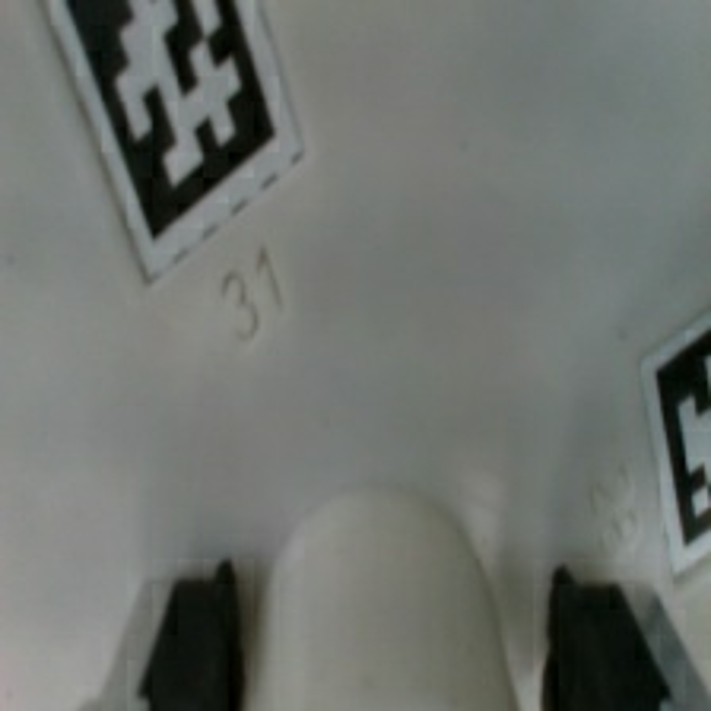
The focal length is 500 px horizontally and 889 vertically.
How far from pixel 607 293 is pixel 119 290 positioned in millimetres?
73

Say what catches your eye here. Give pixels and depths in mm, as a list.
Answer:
- tag [185,112]: 71 mm

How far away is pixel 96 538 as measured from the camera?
7.7 centimetres

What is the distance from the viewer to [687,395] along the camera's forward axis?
81mm

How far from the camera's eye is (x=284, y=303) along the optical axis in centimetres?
7.6

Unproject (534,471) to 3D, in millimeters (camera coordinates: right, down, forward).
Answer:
(29, 11, 82)

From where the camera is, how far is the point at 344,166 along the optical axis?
2.86 inches

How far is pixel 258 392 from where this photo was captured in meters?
0.08

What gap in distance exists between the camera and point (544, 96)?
0.236 ft

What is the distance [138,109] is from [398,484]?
48 mm

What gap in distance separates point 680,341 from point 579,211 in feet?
0.07

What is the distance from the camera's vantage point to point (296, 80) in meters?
0.07

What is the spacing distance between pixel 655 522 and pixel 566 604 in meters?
0.02

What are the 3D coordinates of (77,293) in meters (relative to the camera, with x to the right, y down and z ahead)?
(-0.041, -0.005, 0.074)

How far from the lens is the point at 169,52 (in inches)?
2.72
